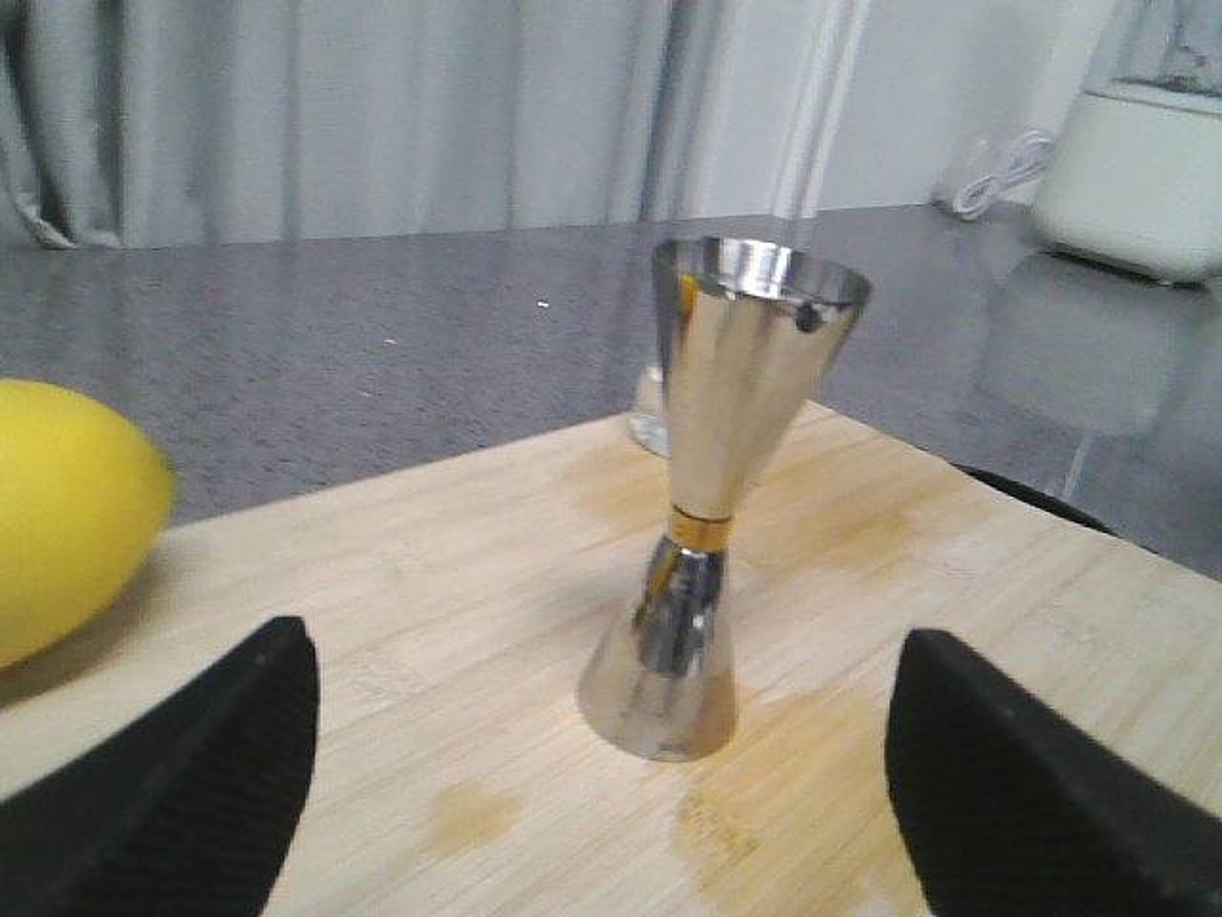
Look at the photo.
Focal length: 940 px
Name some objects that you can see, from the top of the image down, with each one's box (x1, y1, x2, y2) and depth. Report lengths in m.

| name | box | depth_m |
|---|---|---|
| gray curtain | [0, 0, 869, 246] | 0.541 |
| white coiled cable | [934, 128, 1054, 222] | 1.176 |
| silver metal jigger | [577, 239, 871, 760] | 0.179 |
| yellow lemon | [0, 378, 176, 669] | 0.200 |

